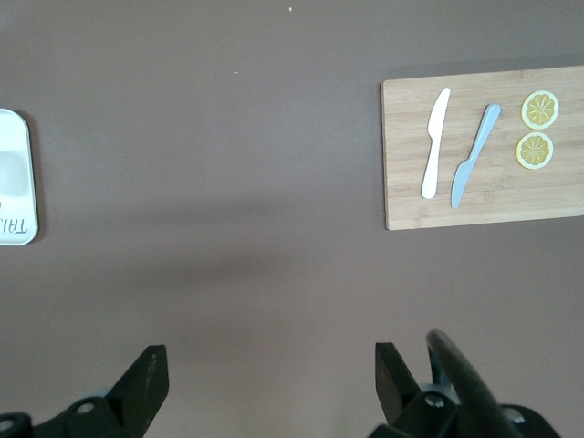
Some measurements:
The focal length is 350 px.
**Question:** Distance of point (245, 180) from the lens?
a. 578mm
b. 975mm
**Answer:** a. 578mm

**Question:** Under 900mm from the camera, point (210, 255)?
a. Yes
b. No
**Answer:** a. Yes

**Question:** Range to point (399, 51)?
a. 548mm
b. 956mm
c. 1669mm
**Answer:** a. 548mm

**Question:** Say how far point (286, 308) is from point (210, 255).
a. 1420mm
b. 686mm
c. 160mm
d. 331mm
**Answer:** c. 160mm

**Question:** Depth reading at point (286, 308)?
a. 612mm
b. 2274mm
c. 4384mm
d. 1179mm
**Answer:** a. 612mm

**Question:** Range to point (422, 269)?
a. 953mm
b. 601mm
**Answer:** b. 601mm

